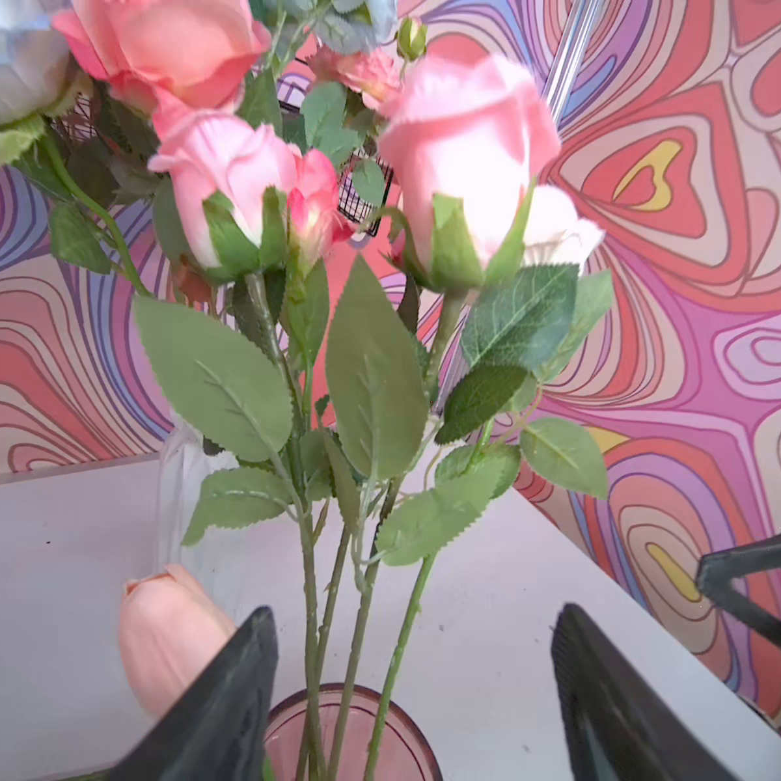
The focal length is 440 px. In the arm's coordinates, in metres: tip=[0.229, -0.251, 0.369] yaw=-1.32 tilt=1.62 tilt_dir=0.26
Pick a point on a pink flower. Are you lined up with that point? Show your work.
Pink flower: pixel (184, 47)
Where the gripper would land if lowered straight down: below the image
Gap right in the image: about -0.125 m
Gap up in the image: about 0.148 m
Image right, in the arm's axes = (cos(yaw), sin(yaw)) = (cos(-1.32), sin(-1.32)) = (0.248, -0.969)
Image up, in the arm's axes = (-sin(yaw), cos(yaw)) = (0.969, 0.248)
Move = gap right * image right + gap up * image up = -0.125 * (0.248, -0.969) + 0.148 * (0.969, 0.248) = (0.112, 0.158) m
Target = tip + move = (0.229, -0.251) + (0.112, 0.158) = (0.341, -0.093) m
Length of the move = sqrt(0.112^2 + 0.158^2) = 0.194 m
Lined up (within 0.02 m)? 0.194 >= 0.02, so no
